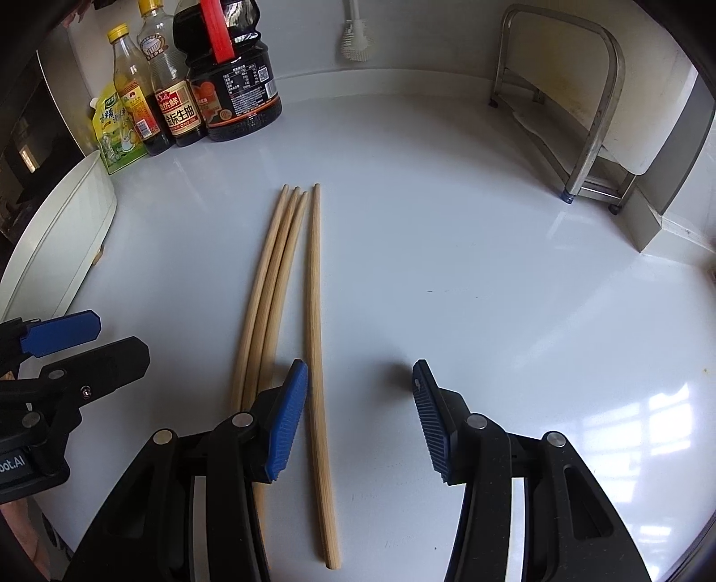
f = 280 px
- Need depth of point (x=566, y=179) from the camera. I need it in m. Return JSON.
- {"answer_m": 0.169}
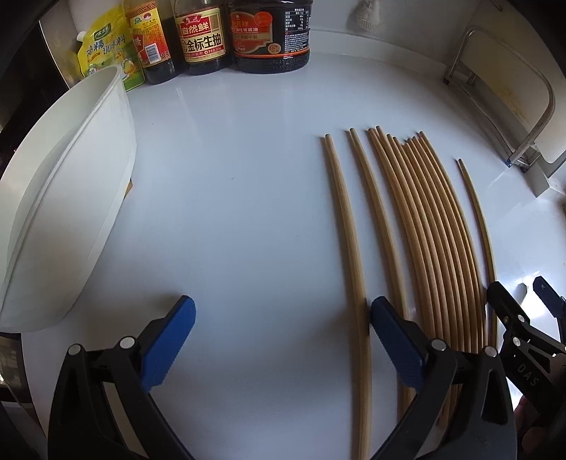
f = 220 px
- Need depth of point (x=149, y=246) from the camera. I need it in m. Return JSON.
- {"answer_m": 0.126}
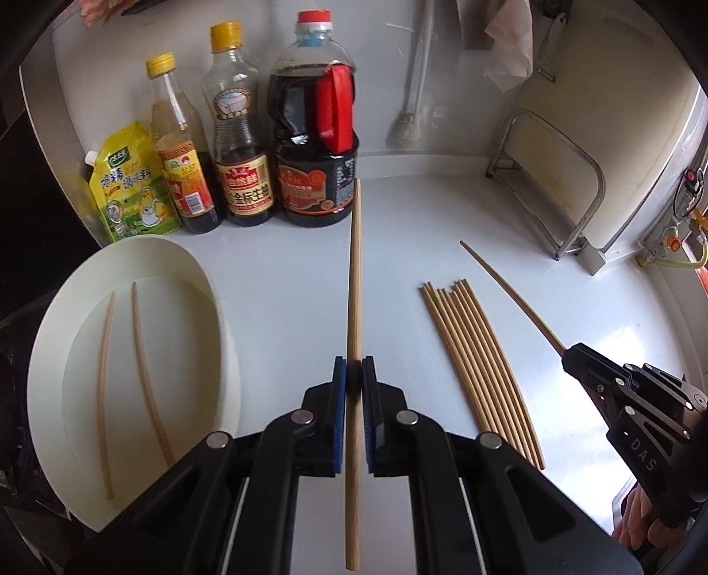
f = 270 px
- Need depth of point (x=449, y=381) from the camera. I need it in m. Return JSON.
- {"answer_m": 0.240}
